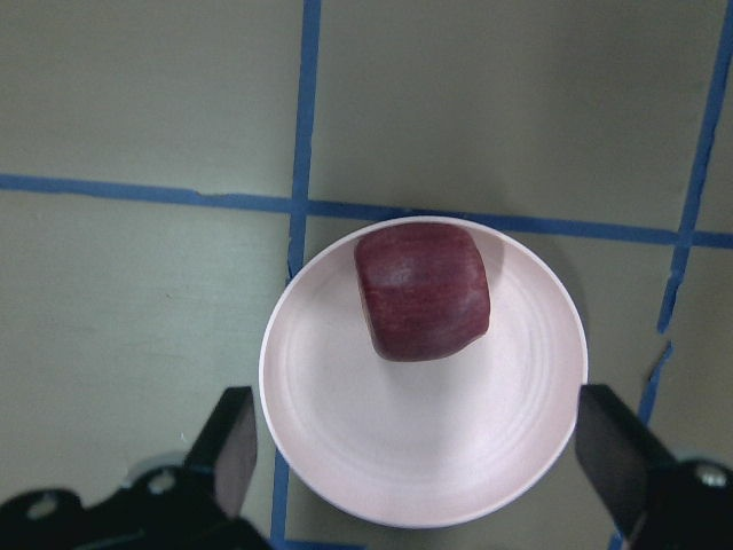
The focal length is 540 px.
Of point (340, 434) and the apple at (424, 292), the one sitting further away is point (340, 434).
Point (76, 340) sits 0.342 meters from the camera.
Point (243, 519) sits 0.082 meters from the camera.
